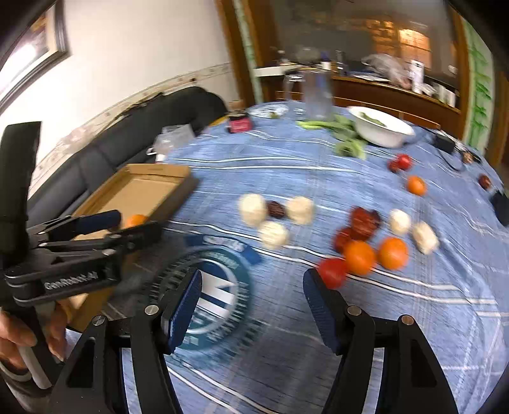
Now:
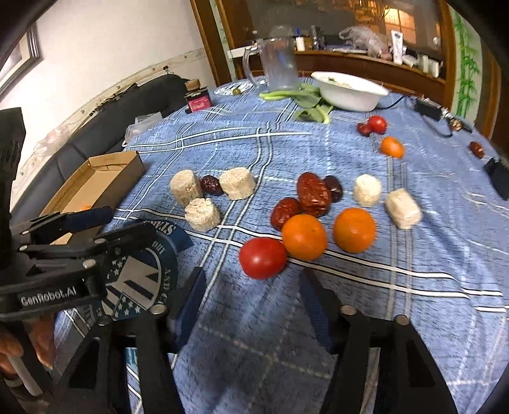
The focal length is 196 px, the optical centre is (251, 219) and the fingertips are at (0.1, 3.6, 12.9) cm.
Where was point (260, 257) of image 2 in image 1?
[332, 273]
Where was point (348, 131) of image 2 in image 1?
[381, 167]
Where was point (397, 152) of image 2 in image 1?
[421, 190]
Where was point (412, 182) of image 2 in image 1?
[431, 217]
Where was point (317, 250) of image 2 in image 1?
[368, 268]
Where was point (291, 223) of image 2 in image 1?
[351, 248]
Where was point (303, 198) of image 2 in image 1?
[356, 228]
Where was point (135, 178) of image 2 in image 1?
[187, 192]
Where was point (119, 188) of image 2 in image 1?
[173, 201]
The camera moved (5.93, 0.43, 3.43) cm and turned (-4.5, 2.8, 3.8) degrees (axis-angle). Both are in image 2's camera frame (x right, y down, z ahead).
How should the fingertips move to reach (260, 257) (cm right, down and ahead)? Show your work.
In image 1: (332, 273)
Lens distortion: too large to triangulate
Depth ≈ 12.4 cm
Right of the camera = (x − centre x) × depth / focal length = (260 − 251) × 12.4 / 196 = 0.6 cm
Down from the camera = (y − centre y) × depth / focal length = (257 − 219) × 12.4 / 196 = 2.4 cm
Offset = (right, down, depth) − fingertips = (0.6, 2.4, 12.4) − (0.1, 3.6, 12.9) = (0.5, -1.2, -0.5) cm
Between the fingers? maybe
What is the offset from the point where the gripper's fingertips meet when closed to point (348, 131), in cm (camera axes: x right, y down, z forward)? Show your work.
In image 1: (381, 167)
Lens distortion: too large to triangulate
Depth ≈ 24.1 cm
Right of the camera ≈ 14.4 cm
Down from the camera ≈ -13.0 cm
Offset = (right, down, depth) − fingertips = (14.4, -13.0, 24.1) − (0.1, 3.6, 12.9) = (14.3, -16.6, 11.2) cm
Between the fingers? no
